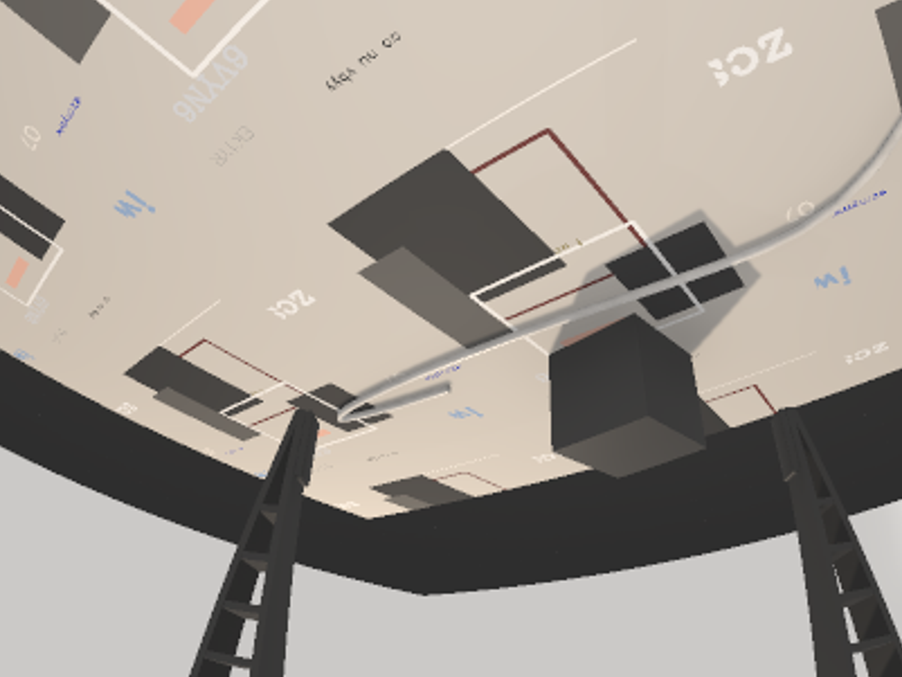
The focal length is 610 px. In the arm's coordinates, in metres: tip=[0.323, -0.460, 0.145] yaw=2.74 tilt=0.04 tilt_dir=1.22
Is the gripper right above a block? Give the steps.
Block: pixel (624, 399)
Spot straight below the gripper: (540, 153)
Gap right in the picture ~ 0.034 m
Gap up in the picture ~ -0.090 m
Picture right, in the arm's axes = (cos(yaw), sin(yaw)) = (cos(2.74), sin(2.74)) = (-0.920, 0.391)
Picture up, in the arm's axes = (-sin(yaw), cos(yaw)) = (-0.391, -0.920)
Move = gap right * picture right + gap up * picture up = 0.034 * (-0.920, 0.391) + (-0.090) * (-0.391, -0.920) = (0.004, 0.096) m
New position = tip + move = (0.323, -0.460) + (0.004, 0.096) = (0.327, -0.364) m
Length of the move = sqrt(0.004**2 + 0.096**2) = 0.096 m
Lined up (within 0.02 m)? 0.096 >= 0.02, so no
